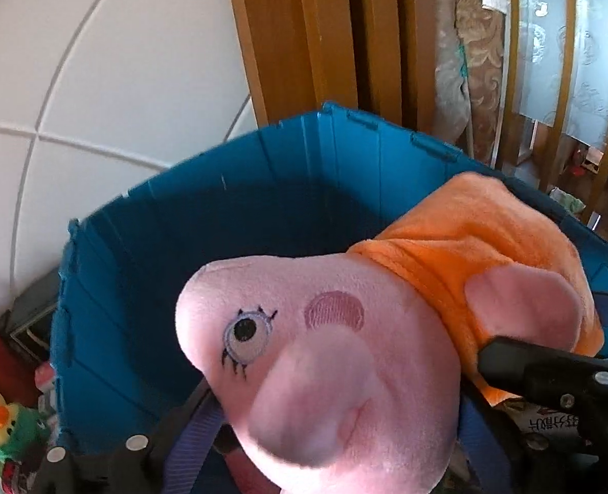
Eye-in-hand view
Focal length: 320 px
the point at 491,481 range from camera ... 0.053 m
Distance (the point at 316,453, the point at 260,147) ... 0.412 m
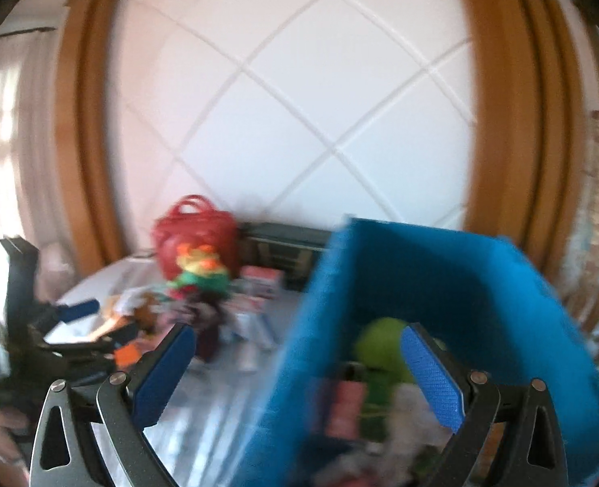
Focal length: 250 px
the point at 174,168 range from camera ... 0.863 m
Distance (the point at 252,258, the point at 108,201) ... 0.799 m
